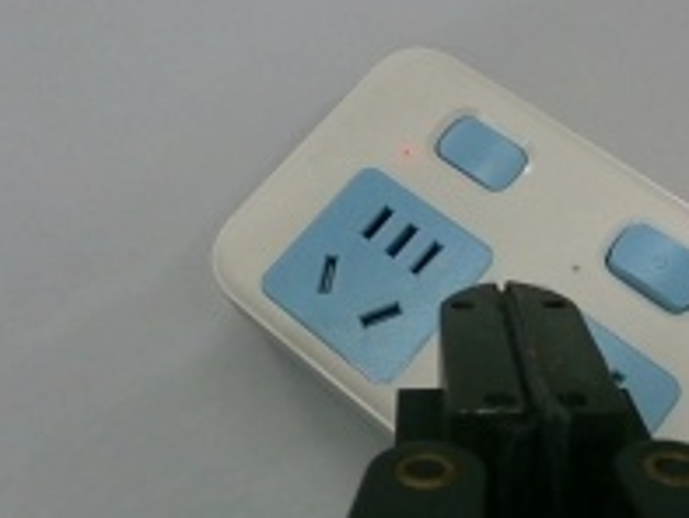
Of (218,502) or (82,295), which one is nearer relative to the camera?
(218,502)

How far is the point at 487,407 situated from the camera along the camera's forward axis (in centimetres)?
8.0

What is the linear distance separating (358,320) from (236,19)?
0.369 ft

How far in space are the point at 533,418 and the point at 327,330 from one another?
7.1 centimetres

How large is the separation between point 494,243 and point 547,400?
70 mm

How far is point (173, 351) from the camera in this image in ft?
0.604

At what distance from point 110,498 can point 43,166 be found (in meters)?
0.091

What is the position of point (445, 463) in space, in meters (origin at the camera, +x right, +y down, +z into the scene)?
(0.010, 0.020, 0.073)

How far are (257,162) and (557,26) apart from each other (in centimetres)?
8.8

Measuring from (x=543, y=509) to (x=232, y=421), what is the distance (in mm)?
107

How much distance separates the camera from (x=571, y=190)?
14.8cm

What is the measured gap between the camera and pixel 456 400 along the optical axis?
0.082 m

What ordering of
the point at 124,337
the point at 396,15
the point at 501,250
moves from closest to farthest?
the point at 501,250 < the point at 124,337 < the point at 396,15

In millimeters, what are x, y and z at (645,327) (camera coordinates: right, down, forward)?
(56, 13, 134)

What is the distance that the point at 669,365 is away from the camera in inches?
5.14

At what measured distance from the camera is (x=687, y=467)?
70 millimetres

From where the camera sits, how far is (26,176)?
0.695 feet

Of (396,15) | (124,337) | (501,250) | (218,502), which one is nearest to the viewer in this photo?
(501,250)

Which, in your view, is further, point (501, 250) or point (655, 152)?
point (655, 152)

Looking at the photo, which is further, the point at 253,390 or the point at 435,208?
the point at 253,390

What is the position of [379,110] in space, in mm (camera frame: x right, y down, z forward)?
(8, -32, 165)

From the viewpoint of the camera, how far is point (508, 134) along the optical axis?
0.156m

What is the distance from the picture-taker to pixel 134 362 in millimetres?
185
